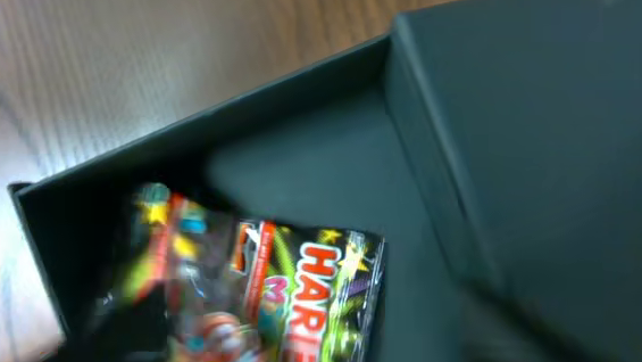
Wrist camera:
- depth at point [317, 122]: 22.4 cm.
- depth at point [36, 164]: 24.3 cm.
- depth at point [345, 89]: 20.3 cm.
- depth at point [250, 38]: 22.5 cm.
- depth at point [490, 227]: 14.5 cm.
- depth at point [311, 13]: 22.1 cm.
